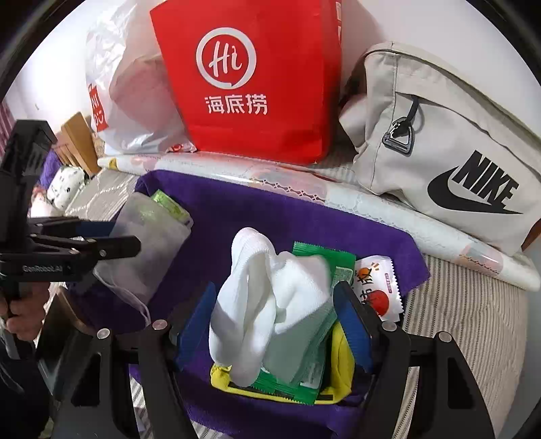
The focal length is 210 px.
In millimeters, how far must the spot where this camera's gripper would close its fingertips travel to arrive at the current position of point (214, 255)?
101

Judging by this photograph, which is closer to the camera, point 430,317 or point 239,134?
point 430,317

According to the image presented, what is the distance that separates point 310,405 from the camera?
113mm

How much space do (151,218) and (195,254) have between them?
0.207 feet

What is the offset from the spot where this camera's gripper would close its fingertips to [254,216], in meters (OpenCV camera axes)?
(-0.022, -0.050, 0.084)

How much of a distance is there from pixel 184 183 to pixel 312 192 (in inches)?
6.10

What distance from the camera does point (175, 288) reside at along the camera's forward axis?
0.619 ft

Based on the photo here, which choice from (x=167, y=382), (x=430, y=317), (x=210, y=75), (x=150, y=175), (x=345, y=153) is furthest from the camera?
(x=345, y=153)

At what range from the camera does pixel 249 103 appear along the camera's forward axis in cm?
22.1

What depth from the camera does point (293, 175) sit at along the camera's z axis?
0.722 feet

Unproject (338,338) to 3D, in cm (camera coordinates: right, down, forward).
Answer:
(4.4, 7.5, 12.5)

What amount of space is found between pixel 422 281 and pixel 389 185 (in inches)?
4.16

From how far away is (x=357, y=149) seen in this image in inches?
9.14

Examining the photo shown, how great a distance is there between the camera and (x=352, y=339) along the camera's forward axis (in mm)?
79

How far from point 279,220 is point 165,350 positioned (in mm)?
160

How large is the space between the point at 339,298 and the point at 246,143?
245mm

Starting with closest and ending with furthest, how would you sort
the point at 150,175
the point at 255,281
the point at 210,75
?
the point at 255,281 < the point at 210,75 < the point at 150,175

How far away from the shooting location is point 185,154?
10.95 inches

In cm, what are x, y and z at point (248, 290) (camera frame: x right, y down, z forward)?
(-1.4, 3.1, 10.2)

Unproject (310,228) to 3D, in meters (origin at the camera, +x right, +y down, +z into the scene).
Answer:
(0.034, -0.001, 0.193)

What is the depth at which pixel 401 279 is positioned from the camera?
14.6cm

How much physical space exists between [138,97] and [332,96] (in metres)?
0.295

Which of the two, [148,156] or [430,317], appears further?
[148,156]

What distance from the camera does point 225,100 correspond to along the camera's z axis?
227 millimetres

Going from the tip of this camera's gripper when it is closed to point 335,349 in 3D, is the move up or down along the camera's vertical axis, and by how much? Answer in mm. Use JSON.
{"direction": "down", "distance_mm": 45}

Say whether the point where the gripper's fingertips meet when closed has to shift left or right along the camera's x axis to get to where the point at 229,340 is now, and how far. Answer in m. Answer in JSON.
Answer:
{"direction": "left", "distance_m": 0.025}
